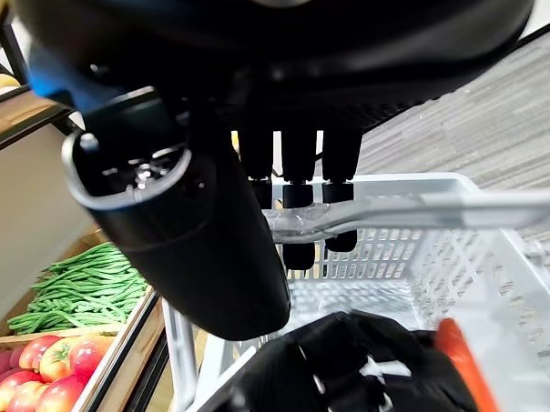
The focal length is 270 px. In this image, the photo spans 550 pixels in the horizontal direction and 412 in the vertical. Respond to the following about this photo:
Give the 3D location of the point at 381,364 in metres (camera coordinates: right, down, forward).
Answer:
(0.048, 0.071, 0.121)

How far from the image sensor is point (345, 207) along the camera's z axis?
102mm

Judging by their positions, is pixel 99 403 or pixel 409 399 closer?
pixel 409 399

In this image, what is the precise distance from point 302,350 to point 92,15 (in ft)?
0.423

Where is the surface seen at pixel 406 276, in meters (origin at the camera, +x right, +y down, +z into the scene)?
(0.192, 0.104, 0.396)

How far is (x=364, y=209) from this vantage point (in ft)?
0.324

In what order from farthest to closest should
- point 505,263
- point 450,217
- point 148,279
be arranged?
point 505,263 → point 450,217 → point 148,279

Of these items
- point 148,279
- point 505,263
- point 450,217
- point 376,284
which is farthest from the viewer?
point 376,284

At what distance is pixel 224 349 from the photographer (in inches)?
9.56

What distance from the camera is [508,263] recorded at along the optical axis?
22.7 centimetres

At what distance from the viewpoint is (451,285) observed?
0.996ft

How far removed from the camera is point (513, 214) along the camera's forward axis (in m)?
0.090

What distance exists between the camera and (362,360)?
0.121m

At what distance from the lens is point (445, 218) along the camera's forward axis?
9.1 cm

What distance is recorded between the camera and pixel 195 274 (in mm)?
63

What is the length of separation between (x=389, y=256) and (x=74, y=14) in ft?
1.230

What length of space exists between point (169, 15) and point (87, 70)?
0.019 meters

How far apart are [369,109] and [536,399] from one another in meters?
0.256

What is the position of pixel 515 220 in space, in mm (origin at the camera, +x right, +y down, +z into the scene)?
(81, 5, 91)

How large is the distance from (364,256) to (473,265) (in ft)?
0.400

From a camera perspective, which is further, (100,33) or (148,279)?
(148,279)

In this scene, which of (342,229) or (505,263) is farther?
(505,263)
